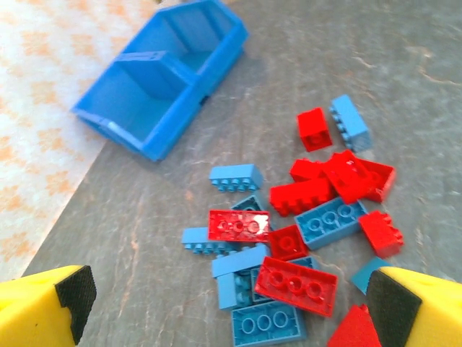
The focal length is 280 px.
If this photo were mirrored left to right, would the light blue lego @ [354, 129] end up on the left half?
Yes
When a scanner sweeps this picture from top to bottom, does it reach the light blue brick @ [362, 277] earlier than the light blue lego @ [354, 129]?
No
